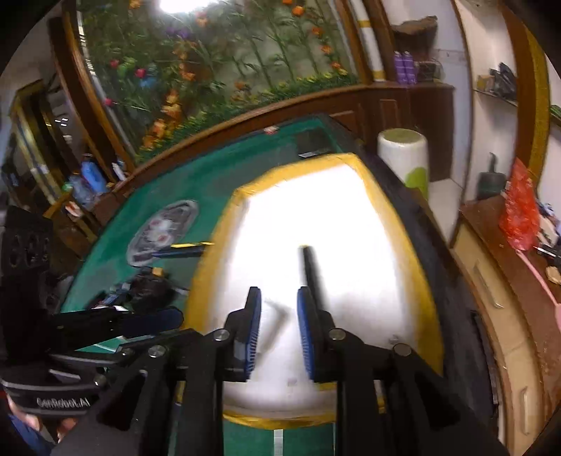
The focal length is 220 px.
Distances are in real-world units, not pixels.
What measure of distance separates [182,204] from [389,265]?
437mm

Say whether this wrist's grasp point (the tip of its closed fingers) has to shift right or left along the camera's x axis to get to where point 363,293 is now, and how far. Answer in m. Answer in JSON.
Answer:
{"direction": "right", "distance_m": 0.069}

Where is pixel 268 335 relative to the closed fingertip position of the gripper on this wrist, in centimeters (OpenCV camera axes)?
(-1.0, 5.1, 4.6)

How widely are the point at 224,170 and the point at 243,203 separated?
0.233m

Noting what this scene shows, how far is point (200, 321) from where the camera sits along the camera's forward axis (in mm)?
189

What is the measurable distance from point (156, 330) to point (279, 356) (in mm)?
101

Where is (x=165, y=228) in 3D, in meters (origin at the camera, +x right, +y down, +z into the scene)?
(-0.233, -0.015, 0.398)

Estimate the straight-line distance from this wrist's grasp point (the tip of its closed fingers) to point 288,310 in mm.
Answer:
66

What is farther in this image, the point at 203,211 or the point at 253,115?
the point at 253,115

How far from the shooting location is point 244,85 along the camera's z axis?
3.666 ft

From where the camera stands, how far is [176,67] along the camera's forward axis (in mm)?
953

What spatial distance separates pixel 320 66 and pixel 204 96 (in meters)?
0.770

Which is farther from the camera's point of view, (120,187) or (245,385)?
(120,187)

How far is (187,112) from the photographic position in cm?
119.3

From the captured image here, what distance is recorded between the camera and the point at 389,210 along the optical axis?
0.171 meters

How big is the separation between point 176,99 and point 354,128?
1202 mm

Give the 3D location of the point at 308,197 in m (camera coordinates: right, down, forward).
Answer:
(0.039, -0.052, 0.287)

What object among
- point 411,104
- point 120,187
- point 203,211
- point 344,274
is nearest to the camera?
point 344,274

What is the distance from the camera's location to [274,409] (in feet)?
0.411

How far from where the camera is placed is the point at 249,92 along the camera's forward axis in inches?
44.97

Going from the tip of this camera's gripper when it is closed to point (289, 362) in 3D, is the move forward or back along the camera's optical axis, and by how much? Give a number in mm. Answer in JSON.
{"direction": "forward", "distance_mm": 22}

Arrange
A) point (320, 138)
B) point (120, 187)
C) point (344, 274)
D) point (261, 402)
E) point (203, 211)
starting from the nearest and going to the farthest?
1. point (261, 402)
2. point (344, 274)
3. point (203, 211)
4. point (320, 138)
5. point (120, 187)

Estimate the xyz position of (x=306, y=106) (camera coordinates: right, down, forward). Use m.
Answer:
(0.166, -0.782, 1.128)

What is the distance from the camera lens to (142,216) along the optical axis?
0.507 m

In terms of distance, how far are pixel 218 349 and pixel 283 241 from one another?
0.628ft

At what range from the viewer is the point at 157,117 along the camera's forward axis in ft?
3.858

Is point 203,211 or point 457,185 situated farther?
point 457,185
